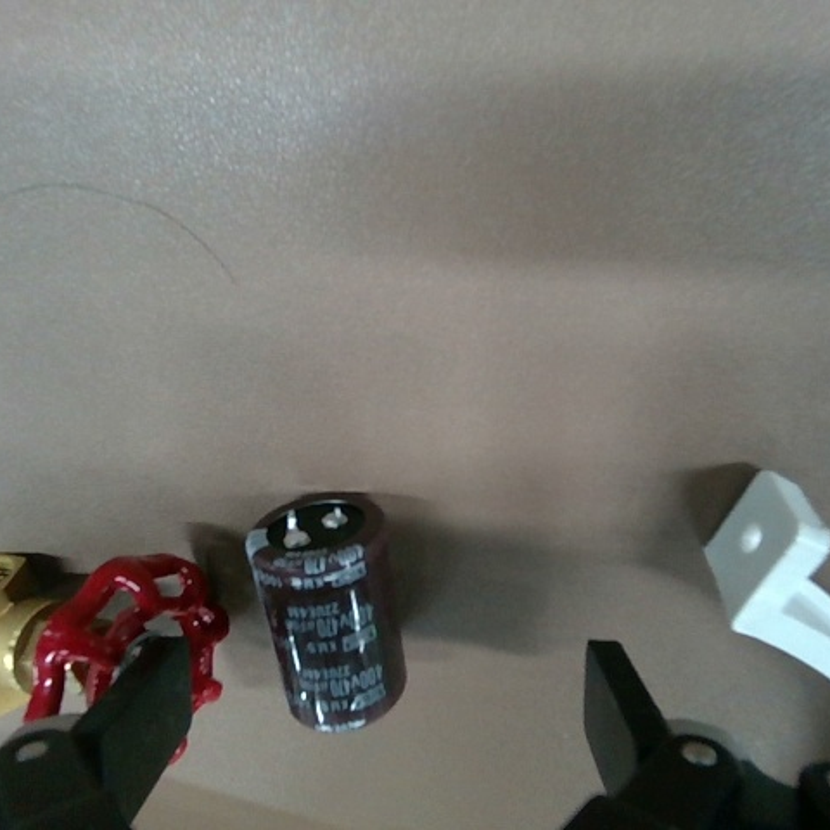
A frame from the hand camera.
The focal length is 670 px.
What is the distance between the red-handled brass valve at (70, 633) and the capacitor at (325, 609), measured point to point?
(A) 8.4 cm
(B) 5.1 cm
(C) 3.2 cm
(B) 5.1 cm
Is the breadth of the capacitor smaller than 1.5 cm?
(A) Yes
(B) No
(B) No
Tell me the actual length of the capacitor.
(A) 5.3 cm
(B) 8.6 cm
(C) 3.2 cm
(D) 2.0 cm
(A) 5.3 cm
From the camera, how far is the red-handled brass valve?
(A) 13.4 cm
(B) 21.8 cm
(A) 13.4 cm
